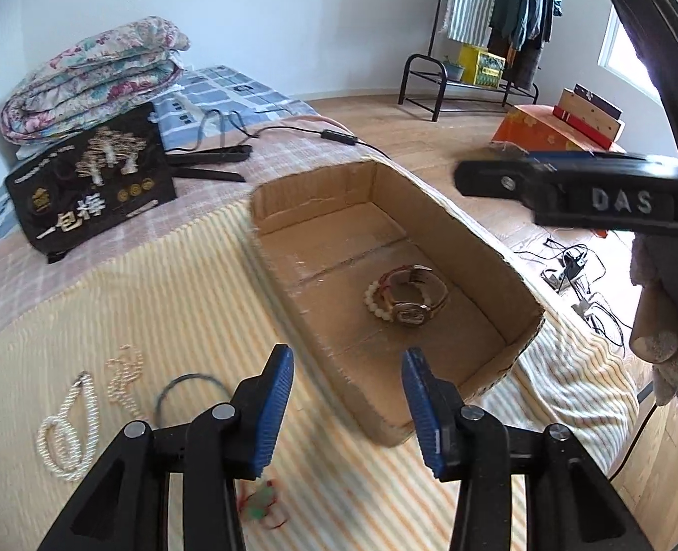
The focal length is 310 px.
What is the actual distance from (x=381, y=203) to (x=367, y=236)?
57 mm

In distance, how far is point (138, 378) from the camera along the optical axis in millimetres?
213

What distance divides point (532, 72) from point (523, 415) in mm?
2573

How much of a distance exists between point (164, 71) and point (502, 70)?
7.128 ft

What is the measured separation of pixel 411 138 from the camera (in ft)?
4.478

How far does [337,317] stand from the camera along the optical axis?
0.876ft

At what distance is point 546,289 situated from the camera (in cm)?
32.6

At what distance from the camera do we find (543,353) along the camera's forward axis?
0.852 feet

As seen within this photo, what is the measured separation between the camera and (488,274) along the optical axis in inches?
10.44

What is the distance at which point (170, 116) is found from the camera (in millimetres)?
667

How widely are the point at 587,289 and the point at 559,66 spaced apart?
8.426 feet

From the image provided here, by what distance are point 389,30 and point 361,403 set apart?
216.1 centimetres

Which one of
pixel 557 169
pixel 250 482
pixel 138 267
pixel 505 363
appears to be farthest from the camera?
pixel 138 267

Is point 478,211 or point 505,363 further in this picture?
point 478,211

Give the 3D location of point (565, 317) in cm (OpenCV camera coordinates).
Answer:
(26.9, 5.0, 29.1)

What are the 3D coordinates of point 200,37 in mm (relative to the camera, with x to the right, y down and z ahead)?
(-681, -1163, 1043)

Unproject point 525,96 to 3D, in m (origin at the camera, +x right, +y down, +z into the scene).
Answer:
(1.653, -1.609, 2.017)

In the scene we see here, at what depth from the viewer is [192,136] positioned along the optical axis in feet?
1.838

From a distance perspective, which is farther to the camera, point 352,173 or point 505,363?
point 352,173

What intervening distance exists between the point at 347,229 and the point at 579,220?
276mm

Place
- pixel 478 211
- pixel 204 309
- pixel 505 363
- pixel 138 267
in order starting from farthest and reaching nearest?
pixel 478 211 > pixel 138 267 > pixel 204 309 > pixel 505 363

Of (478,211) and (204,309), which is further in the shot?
(478,211)

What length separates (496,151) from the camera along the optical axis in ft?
4.637
